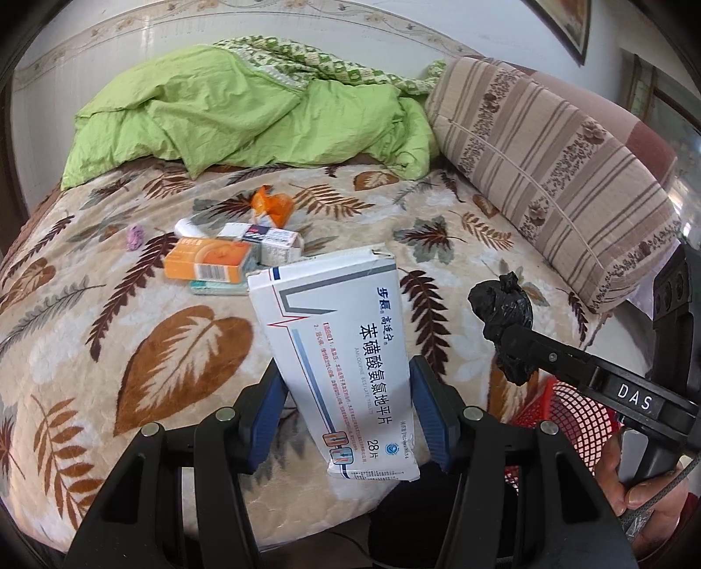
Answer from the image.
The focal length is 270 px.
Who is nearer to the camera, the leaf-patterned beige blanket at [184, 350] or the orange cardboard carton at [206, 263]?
The leaf-patterned beige blanket.
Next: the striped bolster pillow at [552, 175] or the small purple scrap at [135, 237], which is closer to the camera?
The small purple scrap.
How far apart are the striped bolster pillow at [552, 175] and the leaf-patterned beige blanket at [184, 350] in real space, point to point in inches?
28.5 inches.
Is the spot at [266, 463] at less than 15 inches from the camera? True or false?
True.
